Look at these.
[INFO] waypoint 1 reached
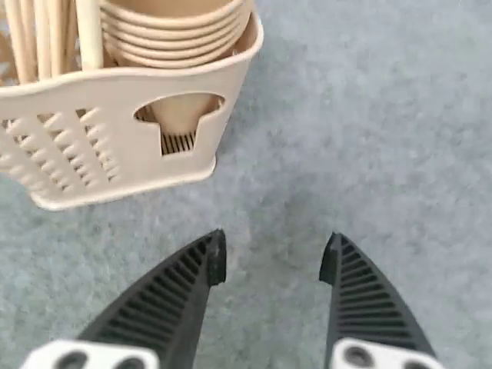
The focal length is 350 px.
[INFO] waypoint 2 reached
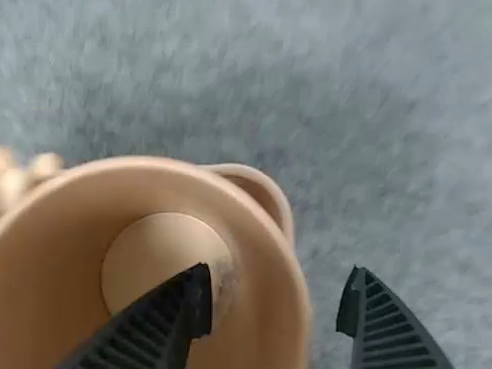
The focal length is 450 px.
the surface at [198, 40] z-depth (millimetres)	284
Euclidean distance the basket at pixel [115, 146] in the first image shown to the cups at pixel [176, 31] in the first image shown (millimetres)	79
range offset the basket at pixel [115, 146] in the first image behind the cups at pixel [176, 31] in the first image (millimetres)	47
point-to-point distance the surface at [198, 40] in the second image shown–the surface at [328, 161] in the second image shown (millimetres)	110
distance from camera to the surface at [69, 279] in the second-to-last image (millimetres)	249
